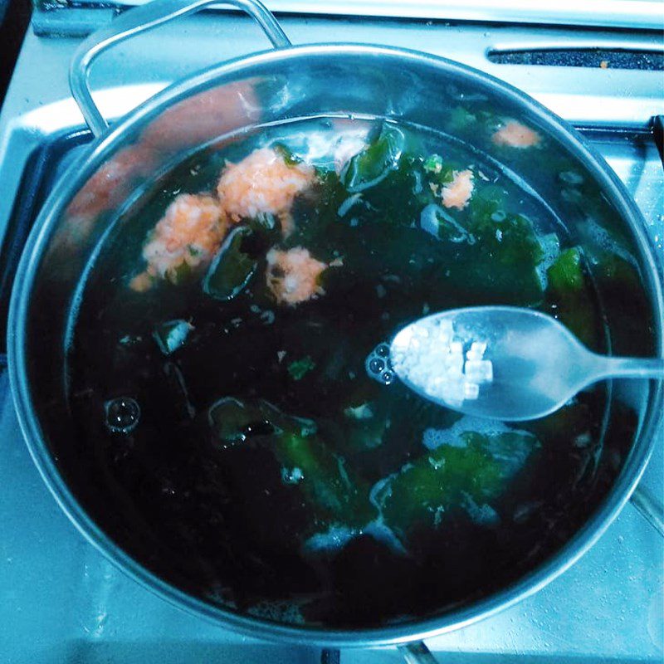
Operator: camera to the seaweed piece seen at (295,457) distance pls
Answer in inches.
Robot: The camera is 14.7 in from the seaweed piece seen at (295,457).
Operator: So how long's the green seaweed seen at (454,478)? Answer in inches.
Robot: It comes to about 2.5 in.
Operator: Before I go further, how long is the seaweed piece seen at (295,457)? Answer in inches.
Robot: It's about 2.8 in long.
